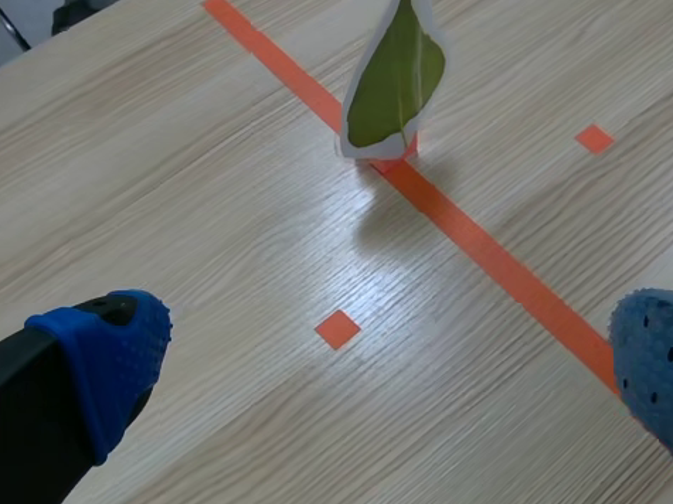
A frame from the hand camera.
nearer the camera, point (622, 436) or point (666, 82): point (622, 436)
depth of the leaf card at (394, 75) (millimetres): 313
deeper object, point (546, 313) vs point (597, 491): point (546, 313)
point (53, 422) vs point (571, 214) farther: point (571, 214)
